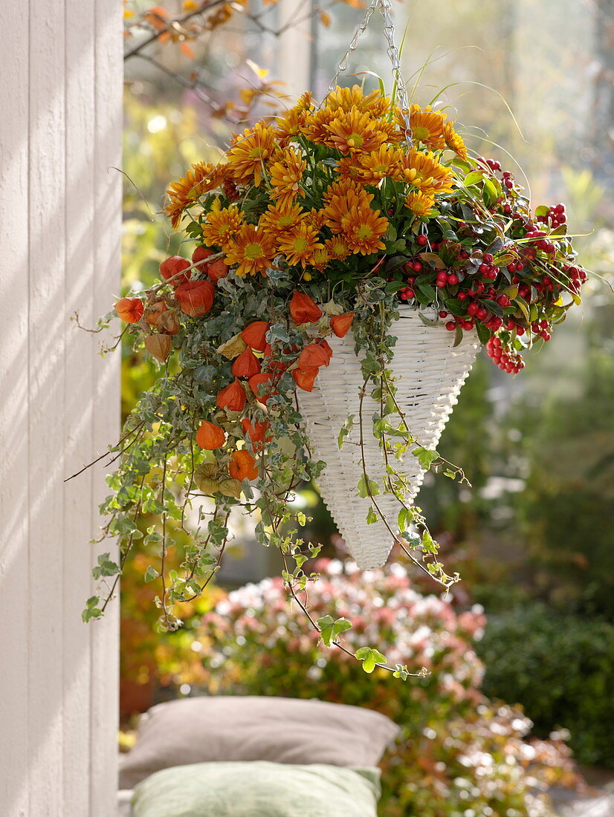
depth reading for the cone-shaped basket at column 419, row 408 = 137 centimeters
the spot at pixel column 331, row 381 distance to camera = 134 centimeters
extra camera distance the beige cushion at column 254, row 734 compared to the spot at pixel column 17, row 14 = 85 centimeters
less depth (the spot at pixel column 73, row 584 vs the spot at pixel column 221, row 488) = the spot at pixel column 221, row 488
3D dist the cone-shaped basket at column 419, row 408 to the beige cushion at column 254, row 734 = 109 centimeters
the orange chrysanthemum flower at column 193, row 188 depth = 134 centimeters
